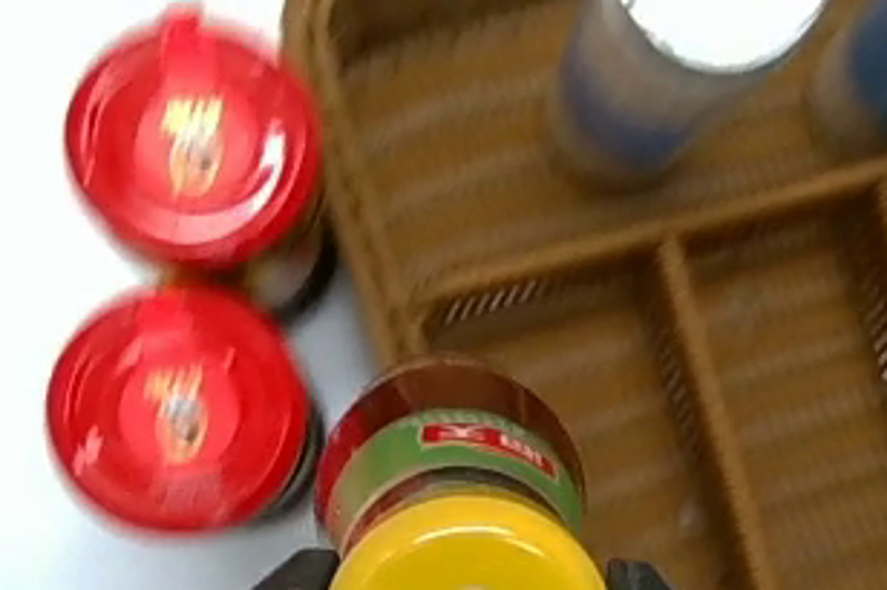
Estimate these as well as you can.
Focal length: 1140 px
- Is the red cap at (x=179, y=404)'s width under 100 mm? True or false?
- true
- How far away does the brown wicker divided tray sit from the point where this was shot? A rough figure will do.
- 441 mm
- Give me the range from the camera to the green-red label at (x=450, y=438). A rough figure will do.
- 166 mm
